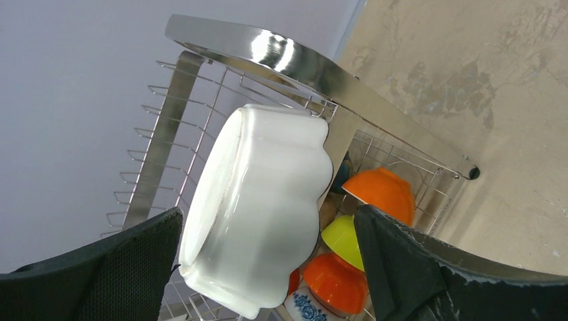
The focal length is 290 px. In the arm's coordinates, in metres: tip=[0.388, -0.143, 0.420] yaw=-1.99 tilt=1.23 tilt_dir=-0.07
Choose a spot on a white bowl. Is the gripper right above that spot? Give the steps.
White bowl: pixel (249, 237)
Going straight down, the gripper lands at: (273, 211)
Offset right in the image ≈ -0.004 m
Offset up in the image ≈ -0.013 m
Image right, in the arm's axes = (cos(yaw), sin(yaw)) = (cos(-1.99), sin(-1.99)) = (-0.407, -0.913)
Image up, in the arm's axes = (-sin(yaw), cos(yaw)) = (0.913, -0.407)
Move = offset right × image right + offset up × image up = -0.004 × (-0.407, -0.913) + (-0.013) × (0.913, -0.407) = (-0.010, 0.009) m
New position = tip + move = (0.388, -0.143) + (-0.010, 0.009) = (0.378, -0.134) m
Distance to move = √((-0.010)² + 0.009²) = 0.013 m
Lined up (within 0.02 m)? 0.013 < 0.02, so yes
